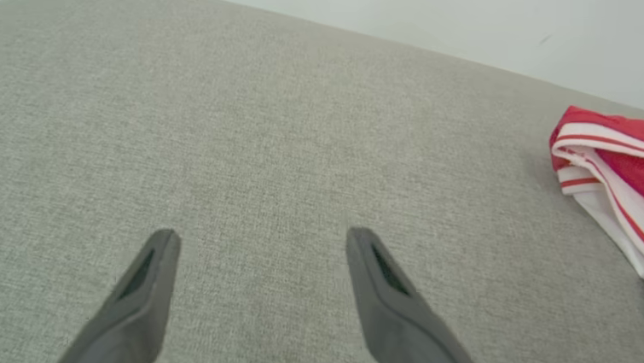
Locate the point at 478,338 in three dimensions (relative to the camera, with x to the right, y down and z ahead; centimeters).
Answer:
(6.3, 6.4, 18.3)

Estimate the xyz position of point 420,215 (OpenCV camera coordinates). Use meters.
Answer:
(0.048, 0.017, 0.219)

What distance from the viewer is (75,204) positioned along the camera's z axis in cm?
17.6

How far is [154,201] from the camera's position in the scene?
18.7cm

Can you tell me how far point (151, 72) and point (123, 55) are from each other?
32mm

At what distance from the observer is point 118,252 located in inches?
6.53

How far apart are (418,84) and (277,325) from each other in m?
0.216

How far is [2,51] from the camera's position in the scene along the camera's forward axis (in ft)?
0.831

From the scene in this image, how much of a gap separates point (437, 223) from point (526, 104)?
16.7cm

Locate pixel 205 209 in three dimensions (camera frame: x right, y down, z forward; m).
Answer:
(-0.055, 0.013, 0.191)

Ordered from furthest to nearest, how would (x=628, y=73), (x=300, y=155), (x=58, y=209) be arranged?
1. (x=628, y=73)
2. (x=300, y=155)
3. (x=58, y=209)

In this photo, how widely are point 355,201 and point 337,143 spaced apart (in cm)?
4.3

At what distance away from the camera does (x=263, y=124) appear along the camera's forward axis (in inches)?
9.53

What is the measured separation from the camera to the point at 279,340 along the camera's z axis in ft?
0.530

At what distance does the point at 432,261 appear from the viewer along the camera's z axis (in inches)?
7.95

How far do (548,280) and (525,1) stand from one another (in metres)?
0.486

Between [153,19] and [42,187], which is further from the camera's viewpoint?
[153,19]

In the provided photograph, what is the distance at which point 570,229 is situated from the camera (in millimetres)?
239

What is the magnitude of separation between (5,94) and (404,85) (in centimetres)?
26.2

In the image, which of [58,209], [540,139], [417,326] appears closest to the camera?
[417,326]

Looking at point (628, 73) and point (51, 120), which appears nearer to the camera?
point (51, 120)

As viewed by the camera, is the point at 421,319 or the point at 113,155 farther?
the point at 113,155

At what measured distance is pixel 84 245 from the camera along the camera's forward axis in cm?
16.4
